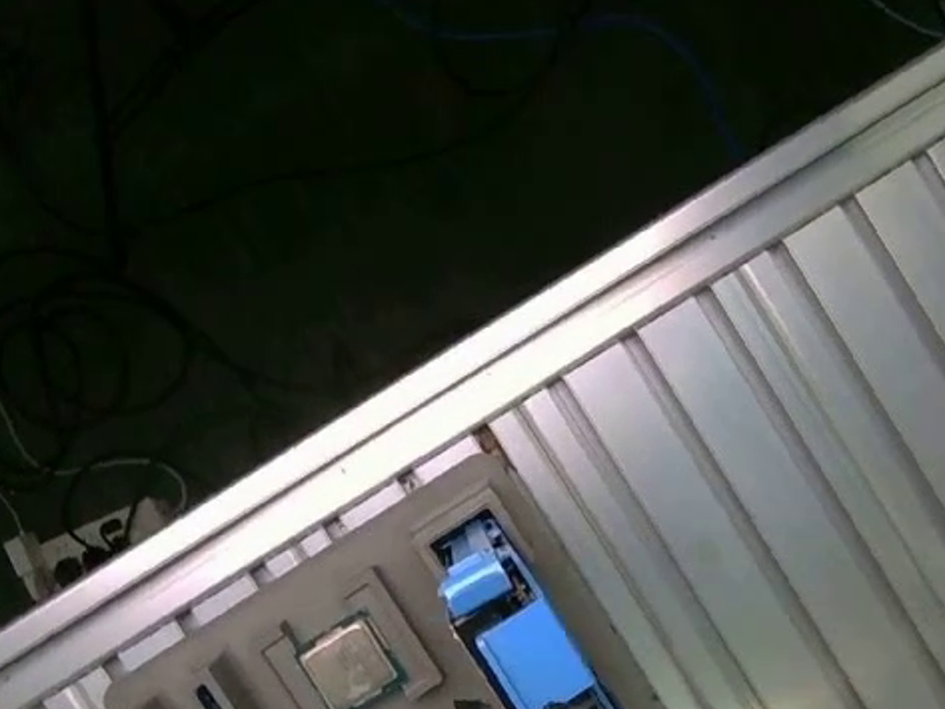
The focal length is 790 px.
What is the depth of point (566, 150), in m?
1.188
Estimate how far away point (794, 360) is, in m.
0.362
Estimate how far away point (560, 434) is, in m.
0.359
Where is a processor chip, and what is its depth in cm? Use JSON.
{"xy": [346, 664], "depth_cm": 33.7}
